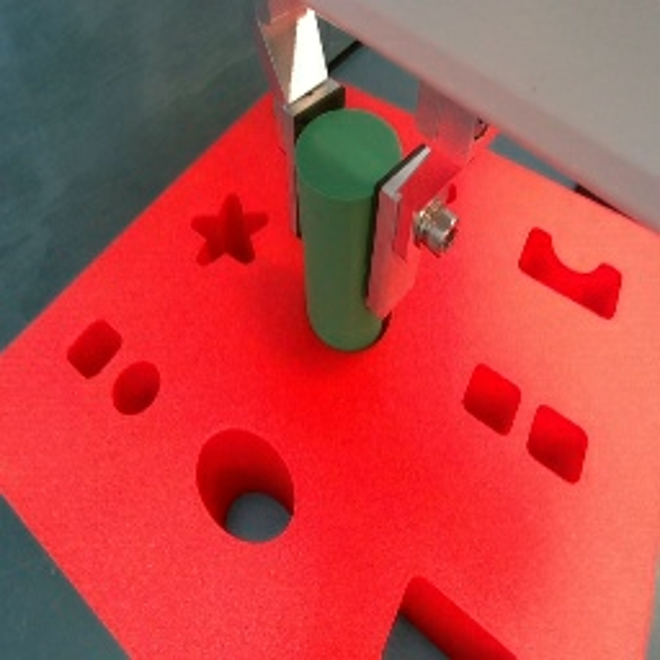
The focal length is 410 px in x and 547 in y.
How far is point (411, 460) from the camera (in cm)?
13.7
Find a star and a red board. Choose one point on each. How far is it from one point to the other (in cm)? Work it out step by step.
Star: pixel (230, 233), depth ≈ 20.3 cm
Red board: pixel (485, 473), depth ≈ 13.5 cm
Offset across the image ≈ 12.5 cm
Depth offset = 20.3 - 13.5 = 6.8 cm
Distance = sqrt(offset across the image^2 + depth offset^2) = sqrt(12.5^2 + 6.8^2) = 14.2 cm
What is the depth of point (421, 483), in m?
0.133
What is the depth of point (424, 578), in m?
0.120
